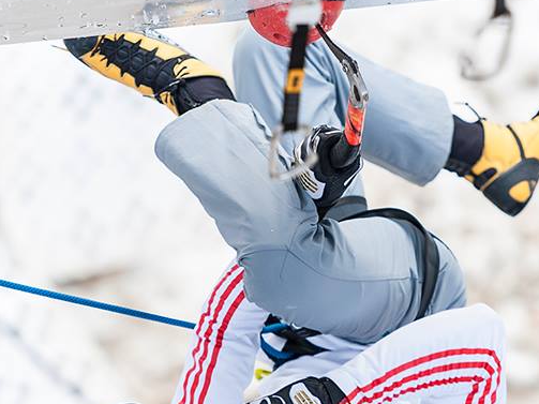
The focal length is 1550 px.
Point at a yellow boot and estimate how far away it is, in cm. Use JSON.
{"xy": [150, 68], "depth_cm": 230.3}
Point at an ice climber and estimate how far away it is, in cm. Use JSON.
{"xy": [318, 350], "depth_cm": 245.7}
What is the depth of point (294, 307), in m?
2.20
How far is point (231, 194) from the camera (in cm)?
207.1
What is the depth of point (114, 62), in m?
2.31
